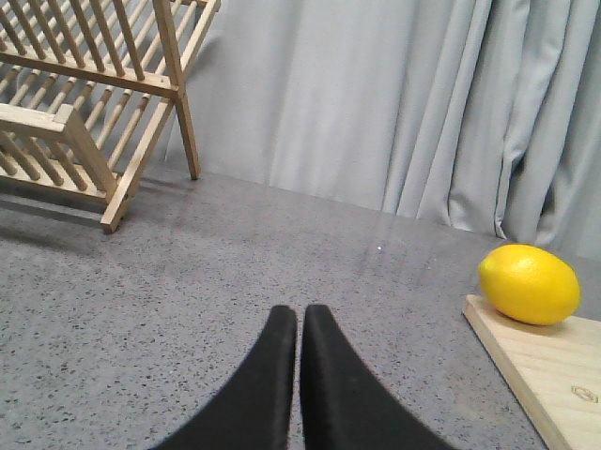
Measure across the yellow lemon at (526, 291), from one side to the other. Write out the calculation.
True size ≈ 6.4 cm
Opposite edges: (517, 319), (542, 249)
Size in pixels = √((542 - 517)² + (319 - 249)²) = 74 px
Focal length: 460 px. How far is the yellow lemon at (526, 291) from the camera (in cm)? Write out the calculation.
Depth = focal length × true size / size in pixels = 460 × 6.4 / 74 = 39.8 cm
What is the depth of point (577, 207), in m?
0.774
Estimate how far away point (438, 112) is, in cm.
72.1
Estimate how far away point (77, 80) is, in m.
0.560
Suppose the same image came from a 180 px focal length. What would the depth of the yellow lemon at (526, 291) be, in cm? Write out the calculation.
Depth = focal length × true size / size in pixels = 180 × 6.4 / 74 = 15.6 cm
